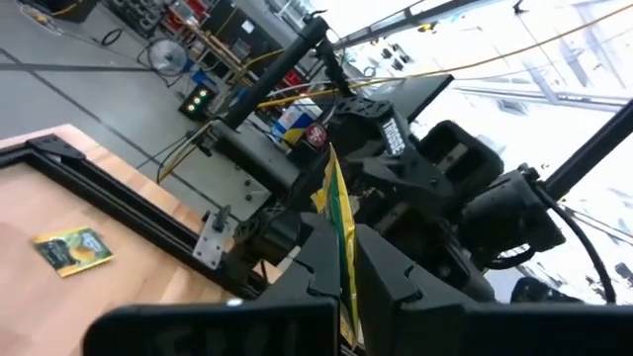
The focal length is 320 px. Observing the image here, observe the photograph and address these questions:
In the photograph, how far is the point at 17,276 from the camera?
339mm

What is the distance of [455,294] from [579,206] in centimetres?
473.6

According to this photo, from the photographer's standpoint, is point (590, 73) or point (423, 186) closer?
point (423, 186)

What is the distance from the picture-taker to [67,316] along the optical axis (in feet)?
1.13

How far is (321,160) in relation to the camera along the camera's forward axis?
0.57 meters

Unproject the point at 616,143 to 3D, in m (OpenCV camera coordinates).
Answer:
(0.547, -0.068, 0.584)

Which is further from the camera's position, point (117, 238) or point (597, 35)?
point (597, 35)

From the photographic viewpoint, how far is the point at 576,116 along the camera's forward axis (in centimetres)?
315.0

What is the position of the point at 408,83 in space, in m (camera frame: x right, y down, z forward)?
(0.283, -0.308, 1.011)

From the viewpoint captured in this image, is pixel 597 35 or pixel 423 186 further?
pixel 597 35

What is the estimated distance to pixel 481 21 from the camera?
3.45 metres

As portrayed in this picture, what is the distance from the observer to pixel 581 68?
289.1 centimetres

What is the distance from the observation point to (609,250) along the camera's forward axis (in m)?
3.27

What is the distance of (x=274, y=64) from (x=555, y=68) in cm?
339.2

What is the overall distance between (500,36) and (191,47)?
4.03 meters

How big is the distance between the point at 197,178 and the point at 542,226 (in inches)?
117.18

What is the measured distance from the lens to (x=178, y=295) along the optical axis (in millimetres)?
485

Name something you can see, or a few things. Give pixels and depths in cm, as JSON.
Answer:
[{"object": "sachet", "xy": [338, 214], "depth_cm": 10.3}]
